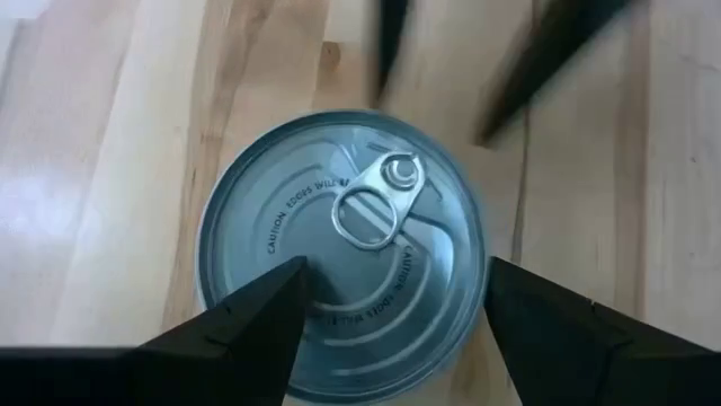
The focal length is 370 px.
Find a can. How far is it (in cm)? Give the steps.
Position in the image: (343, 254)
Opposite edges: (249, 147), (447, 358)
Span in pixels = √((447 − 249)² + (358 − 147)²) = 289 px
Physical span ≈ 8.0 cm
Distance from the camera = focal length × physical span / span in pixels = 370 × 8.0 / 289 = 10.2 cm
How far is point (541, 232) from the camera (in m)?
0.136
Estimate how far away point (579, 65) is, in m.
0.145
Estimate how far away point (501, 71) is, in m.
0.147
